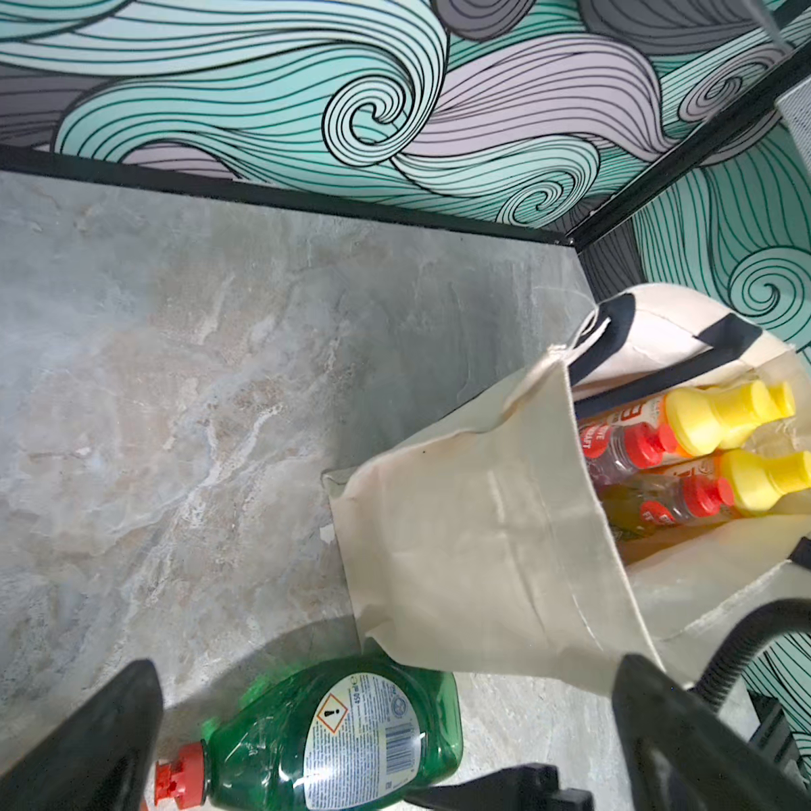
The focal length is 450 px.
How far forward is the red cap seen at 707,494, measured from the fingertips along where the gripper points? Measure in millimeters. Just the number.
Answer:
219
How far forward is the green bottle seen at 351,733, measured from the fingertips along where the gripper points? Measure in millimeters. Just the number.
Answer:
121
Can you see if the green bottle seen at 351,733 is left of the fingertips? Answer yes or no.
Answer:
yes
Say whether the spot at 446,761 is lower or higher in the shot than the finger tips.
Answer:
lower
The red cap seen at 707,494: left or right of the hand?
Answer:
right
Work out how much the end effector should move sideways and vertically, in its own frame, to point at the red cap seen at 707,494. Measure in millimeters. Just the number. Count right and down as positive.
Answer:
(245, 119)
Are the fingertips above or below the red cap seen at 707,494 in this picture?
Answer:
below
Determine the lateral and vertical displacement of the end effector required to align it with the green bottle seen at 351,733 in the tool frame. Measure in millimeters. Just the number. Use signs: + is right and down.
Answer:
(-23, 232)
